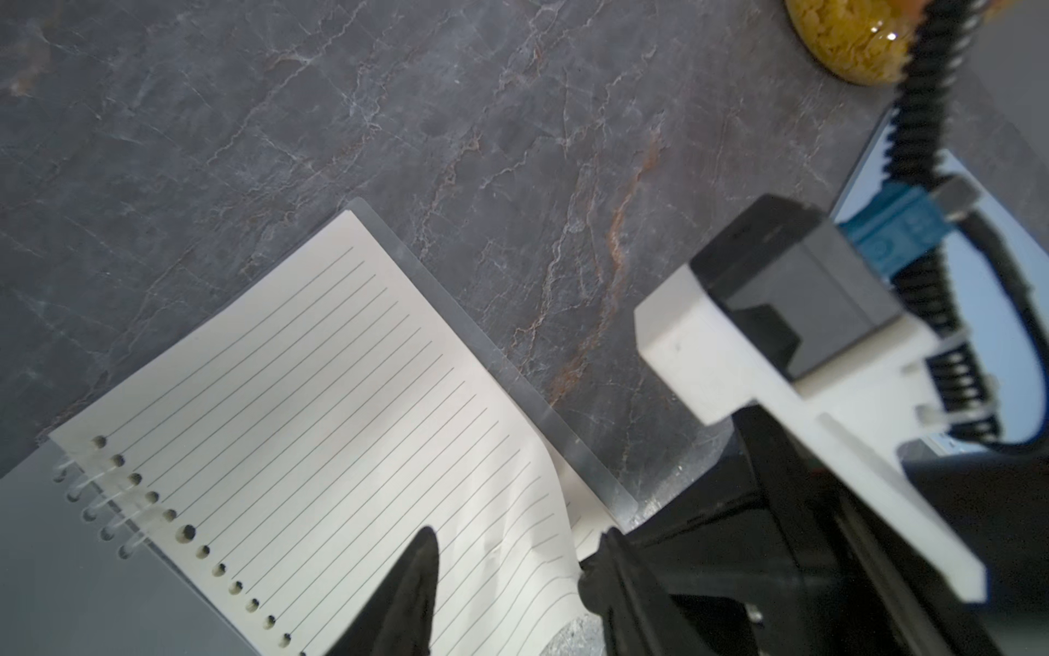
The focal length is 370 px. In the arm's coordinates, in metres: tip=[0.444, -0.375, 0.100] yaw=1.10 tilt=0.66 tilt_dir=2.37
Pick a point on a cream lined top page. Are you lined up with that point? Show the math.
Cream lined top page: at (318, 429)
Where the gripper would land, going straight down: (481, 470)
Offset right in the image ≈ -0.075 m
Offset up in the image ≈ 0.020 m
Image right, in the arm's axes = (cos(yaw), sin(yaw)) = (cos(1.10), sin(1.10)) = (0.454, 0.891)
Image up, in the arm's axes = (-sin(yaw), cos(yaw)) = (-0.891, 0.454)
Move = offset right × image right + offset up × image up = -0.075 × (0.454, 0.891) + 0.020 × (-0.891, 0.454) = (-0.052, -0.058) m
Goal = tip + move = (0.444, -0.375) + (-0.052, -0.058) = (0.392, -0.433) m
Distance to move = √((-0.052)² + (-0.058)²) = 0.078 m
Lined up (within 0.02 m)? 0.078 ≥ 0.02, so no
